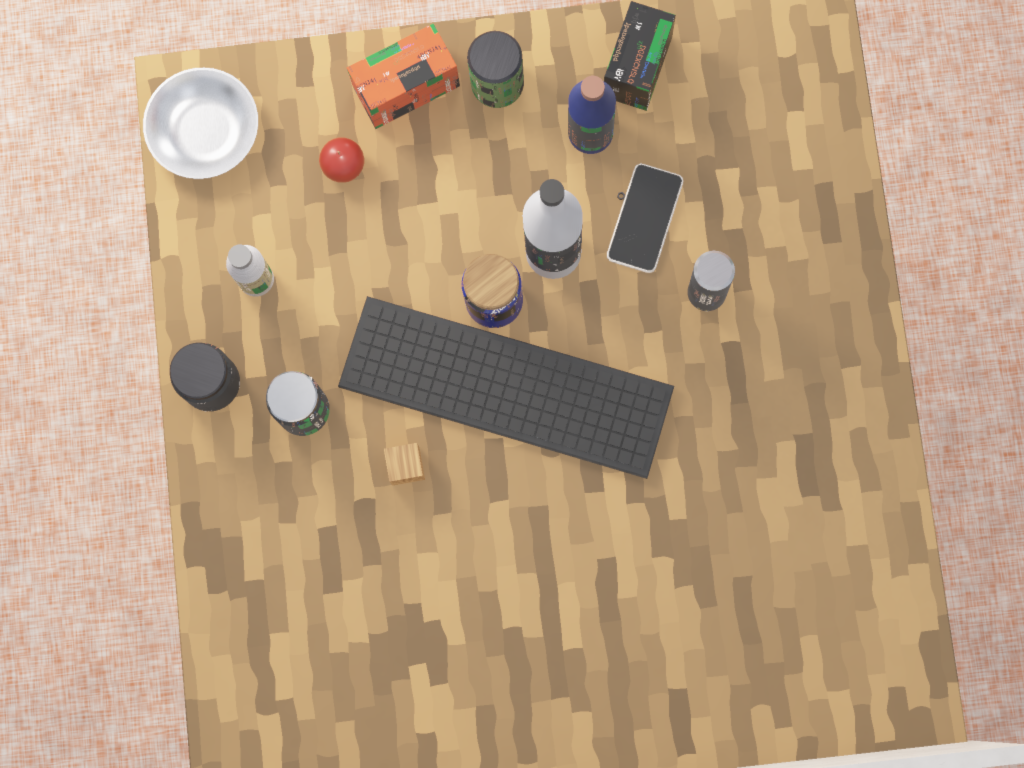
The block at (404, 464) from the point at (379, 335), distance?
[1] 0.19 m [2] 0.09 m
1

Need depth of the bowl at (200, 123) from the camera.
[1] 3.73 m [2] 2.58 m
2

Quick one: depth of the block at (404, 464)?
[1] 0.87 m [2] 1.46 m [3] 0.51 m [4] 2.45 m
4

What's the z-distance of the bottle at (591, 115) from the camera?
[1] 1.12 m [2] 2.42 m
2

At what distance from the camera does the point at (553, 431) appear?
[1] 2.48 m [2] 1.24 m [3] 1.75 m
1

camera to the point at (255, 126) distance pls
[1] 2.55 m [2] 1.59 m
1

